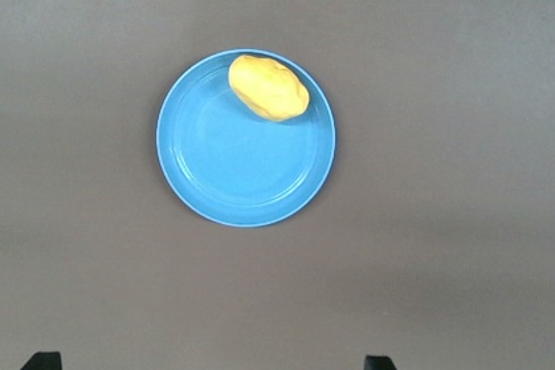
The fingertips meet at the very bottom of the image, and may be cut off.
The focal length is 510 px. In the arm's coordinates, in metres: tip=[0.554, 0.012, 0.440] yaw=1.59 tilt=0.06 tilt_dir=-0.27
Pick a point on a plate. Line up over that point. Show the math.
Plate: at (243, 165)
Going straight down, the gripper lands at: (245, 165)
Error right in the picture ~ -0.003 m
Error up in the picture ~ 0.001 m
Picture right, in the arm's axes = (cos(yaw), sin(yaw)) = (cos(1.59), sin(1.59)) = (-0.019, 1.000)
Picture up, in the arm's axes = (-sin(yaw), cos(yaw)) = (-1.000, -0.019)
Move = error right * picture right + error up * picture up = -0.003 * (-0.019, 1.000) + 0.001 * (-1.000, -0.019) = (-0.001, -0.003) m
Target = tip + move = (0.554, 0.012) + (-0.001, -0.003) = (0.553, 0.009) m
Length of the move = sqrt((-0.001)**2 + (-0.003)**2) = 0.003 m
Lined up before moving (within 0.02 m)? 0.003 < 0.02, so yes
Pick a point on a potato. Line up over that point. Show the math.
Potato: at (269, 85)
Going straight down, the gripper lands at: (245, 165)
Error right in the picture ~ 0.027 m
Error up in the picture ~ 0.091 m
Picture right, in the arm's axes = (cos(yaw), sin(yaw)) = (cos(1.59), sin(1.59)) = (-0.019, 1.000)
Picture up, in the arm's axes = (-sin(yaw), cos(yaw)) = (-1.000, -0.019)
Move = error right * picture right + error up * picture up = 0.027 * (-0.019, 1.000) + 0.091 * (-1.000, -0.019) = (-0.092, 0.025) m
Target = tip + move = (0.554, 0.012) + (-0.092, 0.025) = (0.462, 0.037) m
Length of the move = sqrt((-0.092)**2 + 0.025**2) = 0.095 m
Lined up before moving (within 0.02 m)? 0.095 >= 0.02, so no
